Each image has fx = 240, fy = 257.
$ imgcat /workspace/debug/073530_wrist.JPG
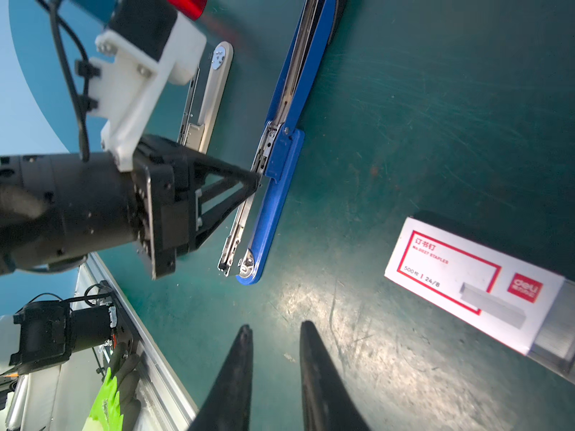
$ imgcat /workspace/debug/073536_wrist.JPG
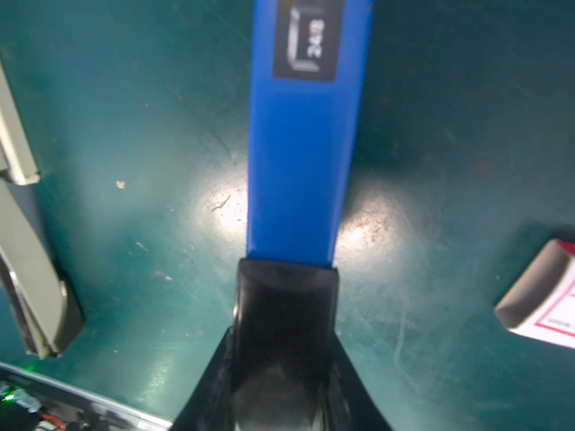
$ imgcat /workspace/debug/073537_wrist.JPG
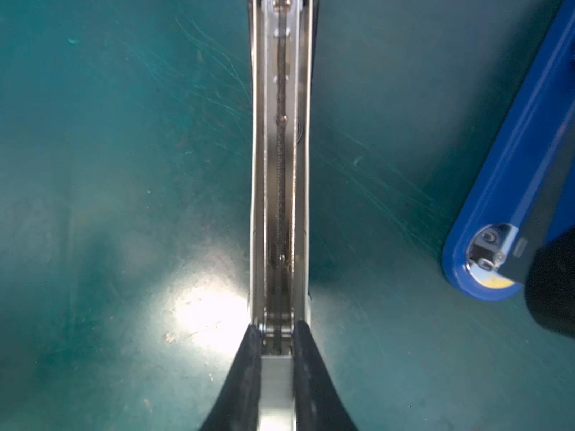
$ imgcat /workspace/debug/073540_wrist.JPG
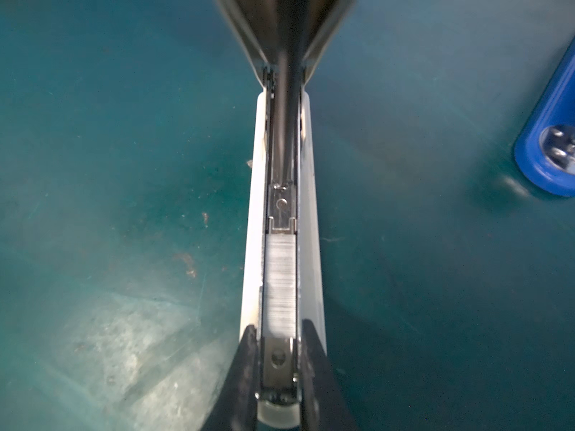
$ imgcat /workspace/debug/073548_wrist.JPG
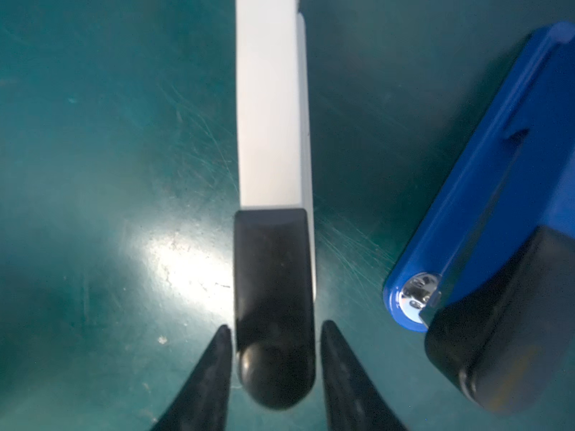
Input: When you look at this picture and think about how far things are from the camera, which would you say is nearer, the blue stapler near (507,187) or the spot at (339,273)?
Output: blue stapler near (507,187)
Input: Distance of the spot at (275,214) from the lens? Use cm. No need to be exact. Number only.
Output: 9
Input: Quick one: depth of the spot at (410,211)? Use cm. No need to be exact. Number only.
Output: 14
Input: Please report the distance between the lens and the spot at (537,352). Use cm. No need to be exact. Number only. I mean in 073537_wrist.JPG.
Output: 13
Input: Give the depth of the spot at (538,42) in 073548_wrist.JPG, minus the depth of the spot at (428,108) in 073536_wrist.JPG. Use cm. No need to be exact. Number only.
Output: 2
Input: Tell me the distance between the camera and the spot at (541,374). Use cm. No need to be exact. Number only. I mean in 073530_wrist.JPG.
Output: 13
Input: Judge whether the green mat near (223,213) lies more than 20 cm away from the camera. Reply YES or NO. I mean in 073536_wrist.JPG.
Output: NO
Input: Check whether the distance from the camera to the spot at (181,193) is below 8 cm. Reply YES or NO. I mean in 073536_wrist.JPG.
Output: NO
